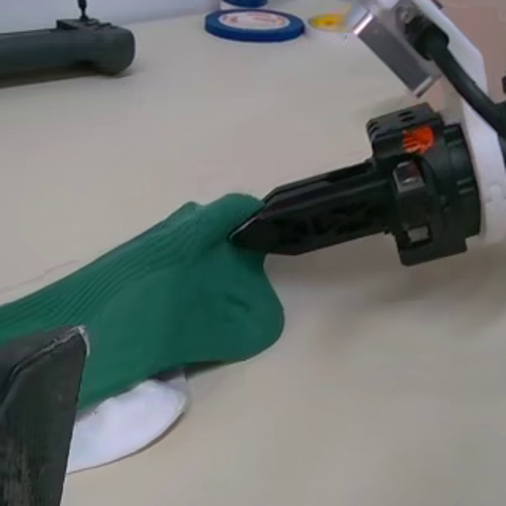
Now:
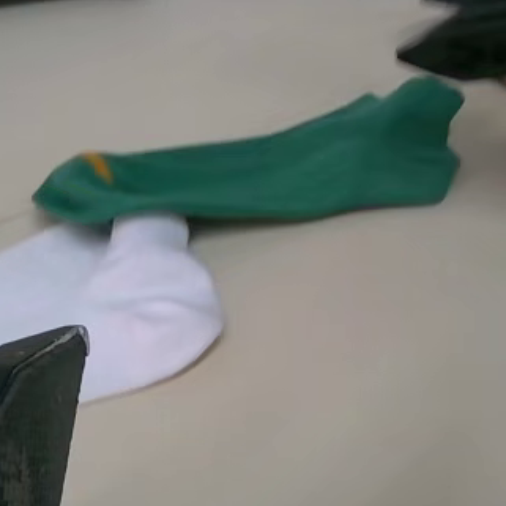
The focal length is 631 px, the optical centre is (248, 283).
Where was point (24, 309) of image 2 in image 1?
hidden
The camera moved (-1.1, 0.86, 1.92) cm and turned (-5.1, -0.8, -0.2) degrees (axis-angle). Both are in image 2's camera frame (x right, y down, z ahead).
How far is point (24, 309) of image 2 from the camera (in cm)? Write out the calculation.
In image 1: hidden, so can't triangulate
Estimated depth ≈ 23.1 cm
